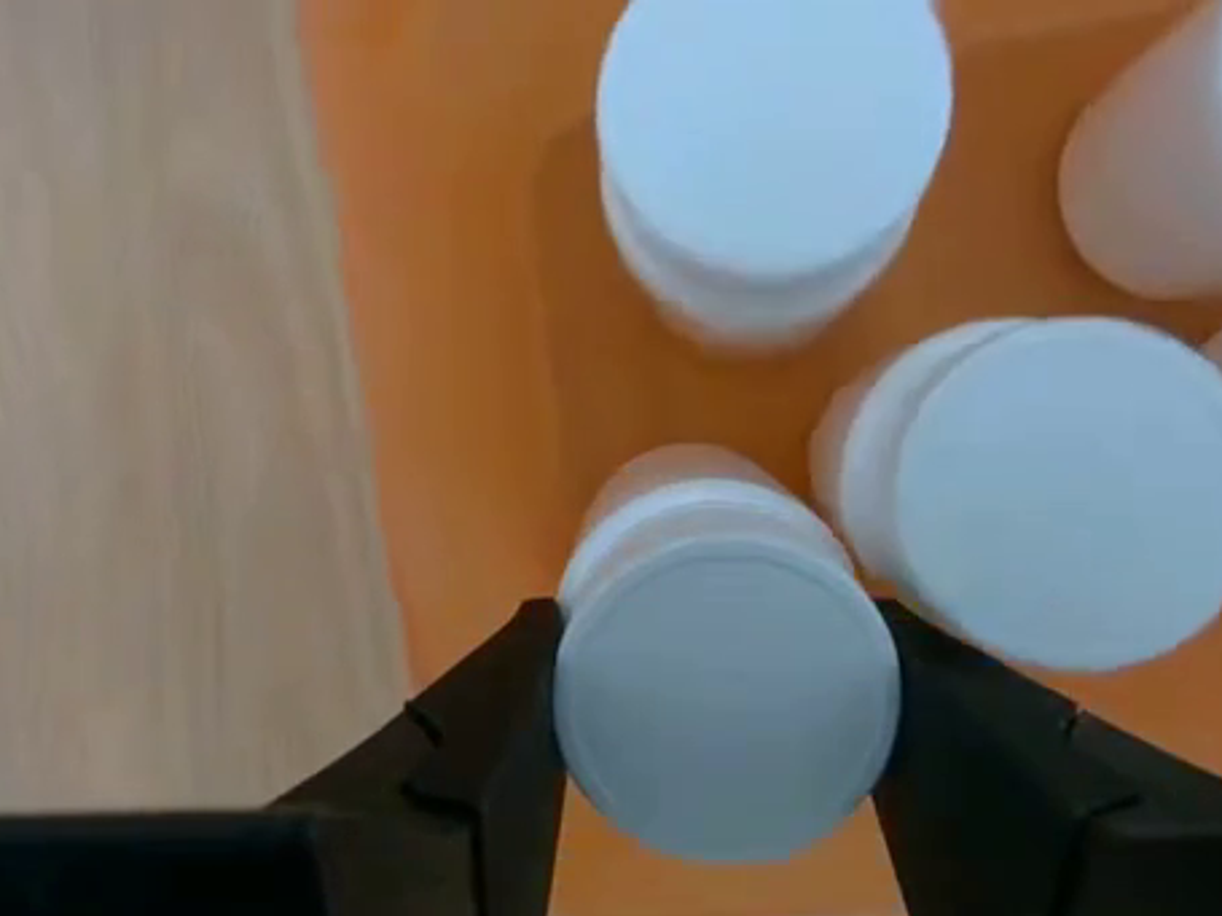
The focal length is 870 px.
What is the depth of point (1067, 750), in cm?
6.6
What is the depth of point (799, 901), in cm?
16.7
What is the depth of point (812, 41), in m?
0.086
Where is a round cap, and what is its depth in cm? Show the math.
Pixel: (729, 659)
Opposite edges: (557, 699), (898, 699)
Size in the image = 898 - 557 = 341 px
Physical size: about 3.3 cm
Distance = focal length * physical size / size in the image = 870 * 3.3 / 341 = 8.4 cm
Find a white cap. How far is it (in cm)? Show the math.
Pixel: (774, 98)
Opposite edges: (600, 141), (944, 141)
Size in the image = 944 - 600 = 344 px
Physical size: about 3.5 cm
Distance = focal length * physical size / size in the image = 870 * 3.5 / 344 = 8.9 cm
